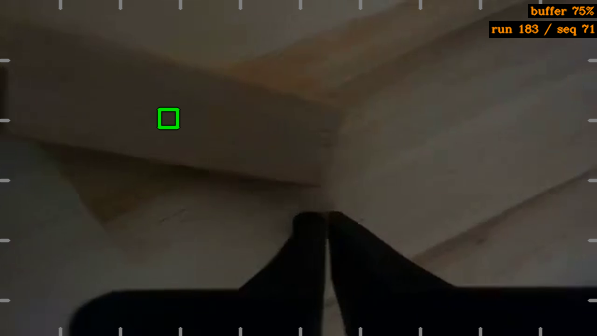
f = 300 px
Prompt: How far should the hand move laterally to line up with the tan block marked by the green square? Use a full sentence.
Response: The sideways correction needed to align the end effector with the tan block marked by the green square is 4.4cm to the left.

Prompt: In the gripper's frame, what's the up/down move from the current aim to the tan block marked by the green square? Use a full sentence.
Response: For the arm to point straight at the tan block marked by the green square, its up/down shift in the gripper's own frame is 4.2cm up.

